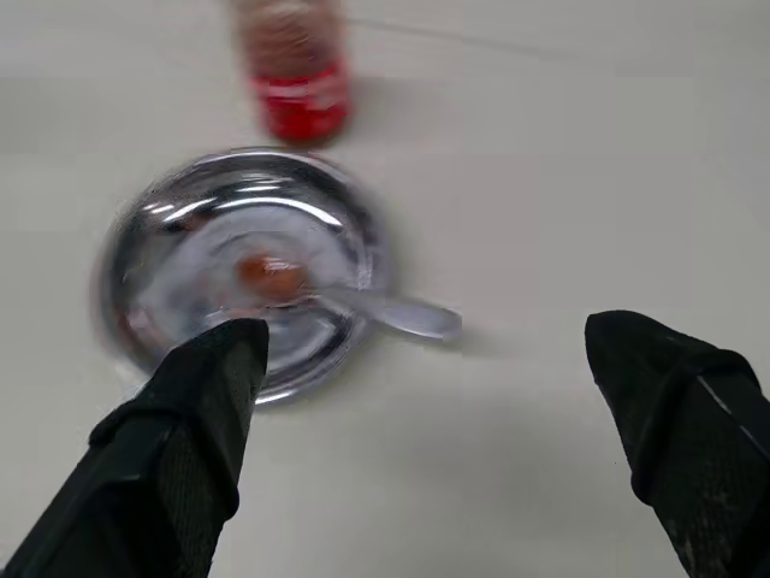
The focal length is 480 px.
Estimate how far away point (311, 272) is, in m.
0.249
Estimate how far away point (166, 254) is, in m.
0.251
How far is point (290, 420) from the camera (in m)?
0.215
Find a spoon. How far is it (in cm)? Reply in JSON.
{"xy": [282, 282], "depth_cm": 24.7}
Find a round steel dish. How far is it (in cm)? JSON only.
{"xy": [238, 201], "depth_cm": 26.4}
